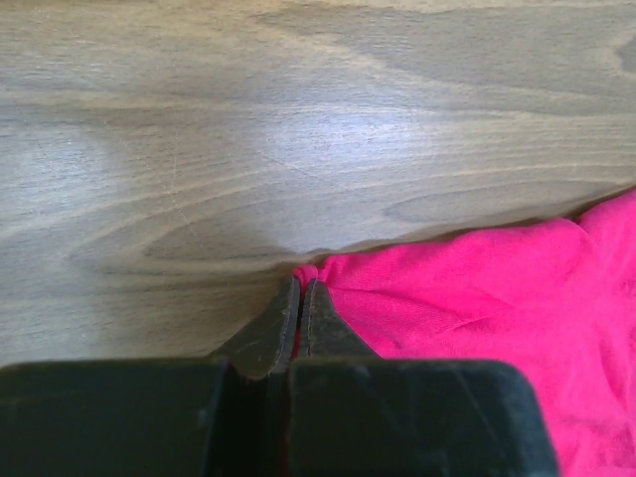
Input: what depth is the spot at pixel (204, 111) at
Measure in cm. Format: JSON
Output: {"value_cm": 13.1}
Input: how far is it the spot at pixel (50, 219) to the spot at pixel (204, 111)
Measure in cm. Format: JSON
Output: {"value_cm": 6.0}
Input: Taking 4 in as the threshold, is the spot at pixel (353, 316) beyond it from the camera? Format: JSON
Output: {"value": true}
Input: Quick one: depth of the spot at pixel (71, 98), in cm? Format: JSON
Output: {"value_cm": 11.7}
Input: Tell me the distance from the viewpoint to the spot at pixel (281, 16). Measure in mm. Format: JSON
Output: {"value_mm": 134}
